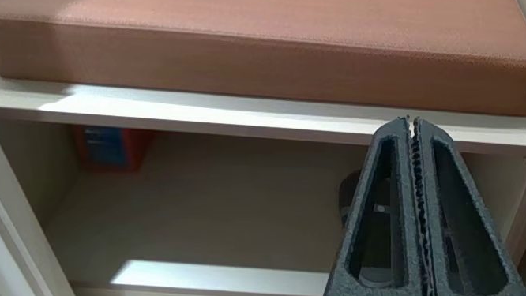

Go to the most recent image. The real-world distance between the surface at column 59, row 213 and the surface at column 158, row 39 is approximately 51 cm.
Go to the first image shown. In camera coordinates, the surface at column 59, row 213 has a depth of 101 cm.
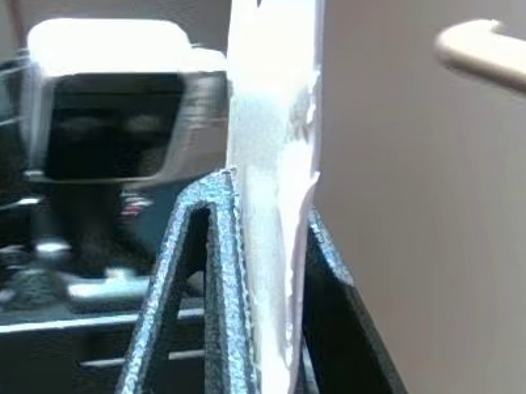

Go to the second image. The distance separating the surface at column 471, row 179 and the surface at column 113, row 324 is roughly 40 cm.
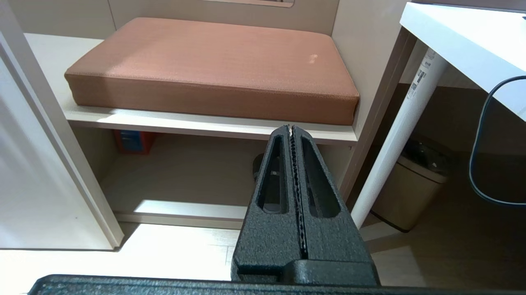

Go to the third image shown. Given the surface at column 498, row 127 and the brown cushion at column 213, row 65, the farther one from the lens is the surface at column 498, row 127.
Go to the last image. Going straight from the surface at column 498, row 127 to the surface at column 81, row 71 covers 161 cm.
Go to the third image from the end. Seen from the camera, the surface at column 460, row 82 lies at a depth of 60 cm.
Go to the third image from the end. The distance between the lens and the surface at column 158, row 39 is 64 cm.
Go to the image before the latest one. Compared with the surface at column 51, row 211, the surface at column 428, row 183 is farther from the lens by 37 cm.
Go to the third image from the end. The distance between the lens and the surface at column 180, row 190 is 104 cm.
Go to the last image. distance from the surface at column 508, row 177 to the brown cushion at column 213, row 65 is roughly 137 cm
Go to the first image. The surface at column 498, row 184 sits 72 cm from the camera.
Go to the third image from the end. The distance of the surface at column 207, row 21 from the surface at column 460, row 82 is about 31 cm.
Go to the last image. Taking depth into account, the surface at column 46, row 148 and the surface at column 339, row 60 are 73 cm apart.
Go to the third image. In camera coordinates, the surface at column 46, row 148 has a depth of 54 cm.
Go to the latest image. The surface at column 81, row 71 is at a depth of 59 cm.
